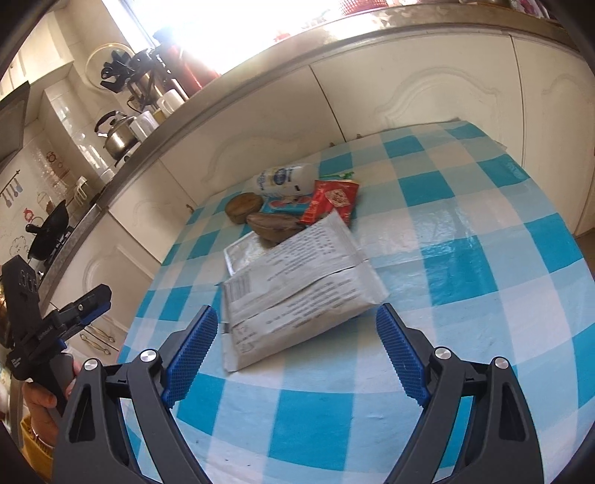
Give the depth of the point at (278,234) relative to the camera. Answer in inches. Close to 9.4 in.
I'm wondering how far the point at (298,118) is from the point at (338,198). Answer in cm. About 22.0 cm apart.
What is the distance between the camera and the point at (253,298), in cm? Around 18.8 cm.
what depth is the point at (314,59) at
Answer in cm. 27.4 cm, roughly.
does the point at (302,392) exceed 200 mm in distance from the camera No.
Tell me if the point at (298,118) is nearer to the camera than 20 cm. No.
